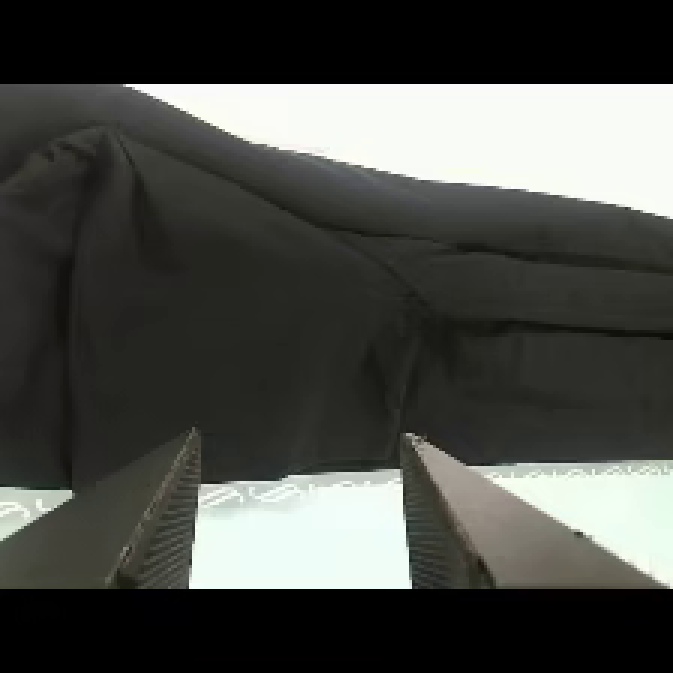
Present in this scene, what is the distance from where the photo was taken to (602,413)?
1.533ft

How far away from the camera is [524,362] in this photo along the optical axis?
44.1 centimetres

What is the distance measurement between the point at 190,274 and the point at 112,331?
4.7 centimetres

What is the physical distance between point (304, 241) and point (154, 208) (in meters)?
0.080

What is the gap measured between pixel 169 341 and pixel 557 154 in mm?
289

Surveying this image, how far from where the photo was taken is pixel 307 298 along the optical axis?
379 millimetres

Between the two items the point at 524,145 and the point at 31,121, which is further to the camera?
the point at 524,145

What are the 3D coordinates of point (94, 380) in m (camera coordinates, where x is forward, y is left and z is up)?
(0.337, 0.102, -0.015)

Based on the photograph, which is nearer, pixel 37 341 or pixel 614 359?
pixel 37 341

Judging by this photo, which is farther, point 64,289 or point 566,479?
point 566,479

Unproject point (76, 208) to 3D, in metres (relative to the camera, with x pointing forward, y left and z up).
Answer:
(0.337, 0.111, 0.065)

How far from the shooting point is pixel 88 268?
13.18 inches

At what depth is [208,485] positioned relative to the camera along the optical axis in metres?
0.367

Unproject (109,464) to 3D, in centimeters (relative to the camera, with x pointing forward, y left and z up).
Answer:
(33.9, 9.6, -5.5)

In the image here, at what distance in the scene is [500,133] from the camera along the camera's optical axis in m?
0.454

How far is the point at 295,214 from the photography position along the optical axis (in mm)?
386

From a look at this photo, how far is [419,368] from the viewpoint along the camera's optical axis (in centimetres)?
41.8

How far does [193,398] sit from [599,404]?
0.874 feet

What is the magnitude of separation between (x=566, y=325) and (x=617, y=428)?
8.1cm

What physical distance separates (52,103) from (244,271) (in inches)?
4.64

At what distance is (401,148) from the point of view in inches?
16.64
